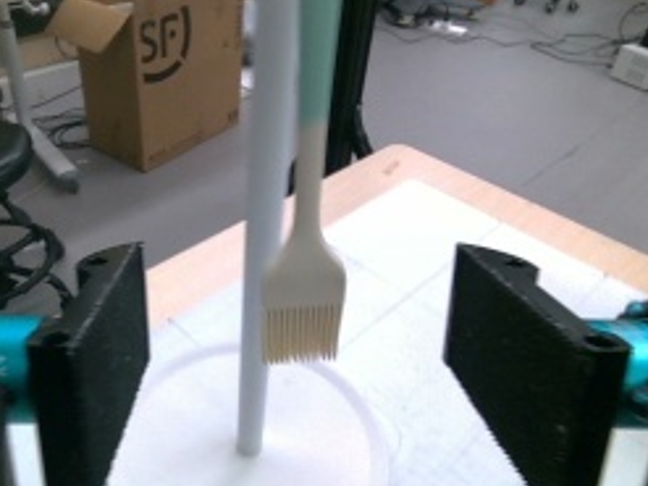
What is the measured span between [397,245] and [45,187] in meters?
1.447

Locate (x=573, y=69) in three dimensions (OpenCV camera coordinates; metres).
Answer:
(1.255, -0.884, 3.124)

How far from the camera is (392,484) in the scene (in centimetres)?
42.5

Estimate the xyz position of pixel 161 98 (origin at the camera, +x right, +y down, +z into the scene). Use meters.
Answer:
(-0.525, -0.466, 1.785)

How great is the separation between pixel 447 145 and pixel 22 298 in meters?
1.621

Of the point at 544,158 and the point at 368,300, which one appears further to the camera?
the point at 544,158

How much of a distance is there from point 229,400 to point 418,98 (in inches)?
92.79

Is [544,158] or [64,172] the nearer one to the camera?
[64,172]

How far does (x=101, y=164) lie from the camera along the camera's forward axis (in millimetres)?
1875

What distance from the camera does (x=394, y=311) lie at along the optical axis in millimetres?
575

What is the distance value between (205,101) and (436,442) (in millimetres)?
1736

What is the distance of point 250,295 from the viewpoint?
324mm

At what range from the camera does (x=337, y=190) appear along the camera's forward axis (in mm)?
759

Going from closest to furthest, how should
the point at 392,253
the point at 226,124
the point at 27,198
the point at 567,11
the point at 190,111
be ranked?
the point at 392,253 < the point at 27,198 < the point at 190,111 < the point at 226,124 < the point at 567,11

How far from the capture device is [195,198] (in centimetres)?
178.0

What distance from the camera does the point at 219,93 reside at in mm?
2023

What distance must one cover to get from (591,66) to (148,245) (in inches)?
103.44

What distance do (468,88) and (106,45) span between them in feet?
5.823

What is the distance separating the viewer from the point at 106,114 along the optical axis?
1.823 meters

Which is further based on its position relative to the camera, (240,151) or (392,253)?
(240,151)

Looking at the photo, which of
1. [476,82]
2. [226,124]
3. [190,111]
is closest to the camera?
[190,111]

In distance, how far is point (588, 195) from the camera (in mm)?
2086

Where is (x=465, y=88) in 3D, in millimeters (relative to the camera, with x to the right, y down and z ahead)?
(642, -717, 2767)
